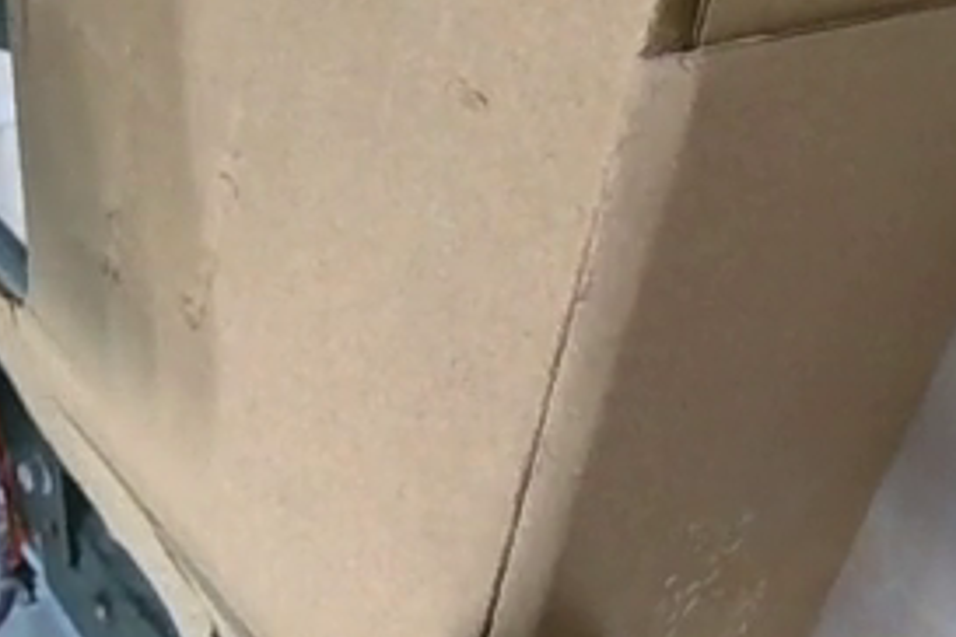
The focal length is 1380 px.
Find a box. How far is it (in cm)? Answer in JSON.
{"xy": [541, 117], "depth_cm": 10.7}
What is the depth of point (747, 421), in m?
0.136
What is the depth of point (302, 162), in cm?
13.6
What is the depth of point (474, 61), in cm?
11.1
